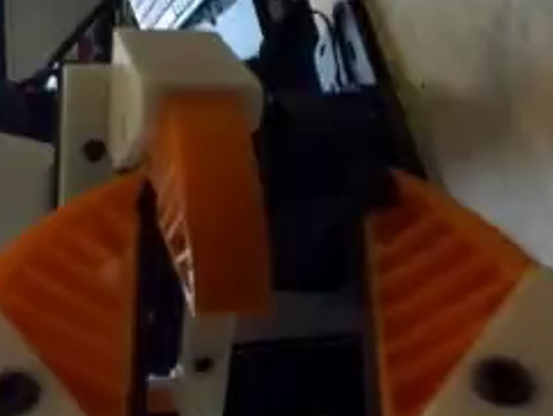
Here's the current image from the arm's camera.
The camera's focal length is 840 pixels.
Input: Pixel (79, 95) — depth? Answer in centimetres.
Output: 26.7 cm
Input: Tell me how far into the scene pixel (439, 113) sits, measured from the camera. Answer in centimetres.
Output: 44.3 cm
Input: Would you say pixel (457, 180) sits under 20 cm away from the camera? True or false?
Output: false
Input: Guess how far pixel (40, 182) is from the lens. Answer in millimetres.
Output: 295 mm
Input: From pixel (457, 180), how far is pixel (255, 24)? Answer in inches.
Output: 13.3 in
